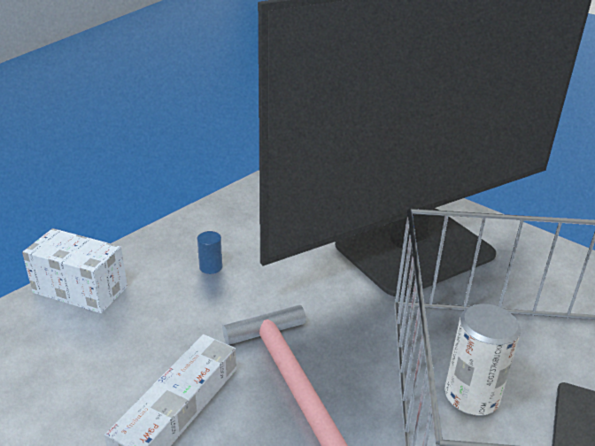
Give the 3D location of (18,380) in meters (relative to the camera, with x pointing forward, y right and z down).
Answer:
(0.783, -0.342, 0.193)

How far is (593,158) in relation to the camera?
2.700 m

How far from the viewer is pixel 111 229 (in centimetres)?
216.6

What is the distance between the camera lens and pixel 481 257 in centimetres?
100.6

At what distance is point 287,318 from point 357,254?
0.650 feet

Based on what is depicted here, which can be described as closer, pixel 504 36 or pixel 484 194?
pixel 504 36

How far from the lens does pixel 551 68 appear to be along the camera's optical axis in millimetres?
986

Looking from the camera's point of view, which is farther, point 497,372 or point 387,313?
point 387,313

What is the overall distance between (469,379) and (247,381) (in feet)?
0.872

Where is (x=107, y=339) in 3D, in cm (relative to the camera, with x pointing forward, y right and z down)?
(84.7, -25.1, 15.4)

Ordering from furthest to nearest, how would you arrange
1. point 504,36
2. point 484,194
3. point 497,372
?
point 484,194, point 504,36, point 497,372

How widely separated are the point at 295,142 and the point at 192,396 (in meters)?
0.324

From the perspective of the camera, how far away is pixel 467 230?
1070 millimetres

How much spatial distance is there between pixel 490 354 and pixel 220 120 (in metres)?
2.377

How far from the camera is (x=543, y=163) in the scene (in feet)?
3.613

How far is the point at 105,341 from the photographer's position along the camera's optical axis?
0.845m

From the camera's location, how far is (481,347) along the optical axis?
0.697m

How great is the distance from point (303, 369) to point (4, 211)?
178.3cm

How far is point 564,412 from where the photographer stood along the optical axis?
0.753 m

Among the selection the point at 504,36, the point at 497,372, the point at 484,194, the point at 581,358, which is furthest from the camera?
the point at 484,194

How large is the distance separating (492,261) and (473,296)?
102 mm

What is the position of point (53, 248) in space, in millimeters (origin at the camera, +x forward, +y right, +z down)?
(890, -339, 35)

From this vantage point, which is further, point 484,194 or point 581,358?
point 484,194
